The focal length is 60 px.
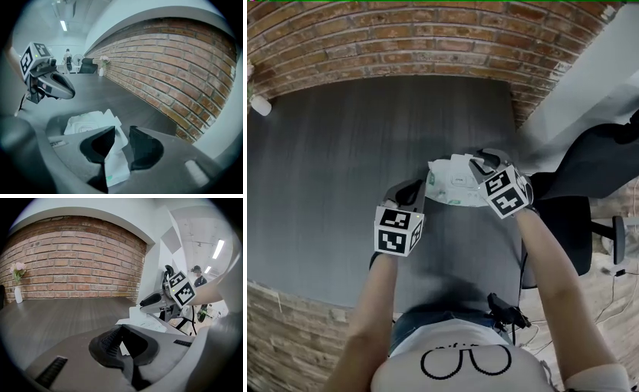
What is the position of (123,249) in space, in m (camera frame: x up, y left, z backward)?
(0.433, -0.014, -0.453)

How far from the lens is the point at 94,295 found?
46.4cm

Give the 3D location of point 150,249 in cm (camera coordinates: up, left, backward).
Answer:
(53.6, -33.9, -52.5)

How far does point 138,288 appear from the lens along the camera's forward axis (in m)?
0.693

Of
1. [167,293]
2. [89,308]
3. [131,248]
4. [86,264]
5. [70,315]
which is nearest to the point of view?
[167,293]

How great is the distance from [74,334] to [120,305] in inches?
12.52

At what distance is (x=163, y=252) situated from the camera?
1.527 ft

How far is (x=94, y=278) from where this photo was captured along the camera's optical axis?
425 millimetres

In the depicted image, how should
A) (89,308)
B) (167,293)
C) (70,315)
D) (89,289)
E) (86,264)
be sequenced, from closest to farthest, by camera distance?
(167,293) < (70,315) < (89,308) < (86,264) < (89,289)

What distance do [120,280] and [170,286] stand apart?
1.483ft

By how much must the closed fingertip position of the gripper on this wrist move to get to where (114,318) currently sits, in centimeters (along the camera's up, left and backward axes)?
(-6.0, 4.1, -15.3)

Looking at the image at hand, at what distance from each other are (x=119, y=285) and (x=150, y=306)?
1.368ft

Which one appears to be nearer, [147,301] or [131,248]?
[147,301]

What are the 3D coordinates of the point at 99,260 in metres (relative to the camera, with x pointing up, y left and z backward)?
(0.274, 0.177, -0.396)

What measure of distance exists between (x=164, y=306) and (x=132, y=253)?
0.586 metres

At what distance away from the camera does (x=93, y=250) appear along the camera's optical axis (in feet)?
1.135

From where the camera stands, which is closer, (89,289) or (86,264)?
(86,264)

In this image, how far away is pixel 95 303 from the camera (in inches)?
14.70

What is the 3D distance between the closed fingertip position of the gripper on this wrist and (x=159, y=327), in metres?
0.167

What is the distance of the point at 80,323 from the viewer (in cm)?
18.7

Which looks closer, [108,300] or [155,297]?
[155,297]

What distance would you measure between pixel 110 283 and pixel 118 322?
38.7 cm

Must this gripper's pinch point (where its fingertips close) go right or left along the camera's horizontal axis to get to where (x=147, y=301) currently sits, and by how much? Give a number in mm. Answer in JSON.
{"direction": "right", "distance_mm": 104}

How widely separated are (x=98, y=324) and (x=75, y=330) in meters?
0.090

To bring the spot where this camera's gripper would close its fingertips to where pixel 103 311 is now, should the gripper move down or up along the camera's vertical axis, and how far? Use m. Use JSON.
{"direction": "down", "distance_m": 0.037}

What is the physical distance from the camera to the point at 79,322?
18.9 cm

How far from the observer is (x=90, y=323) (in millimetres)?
202
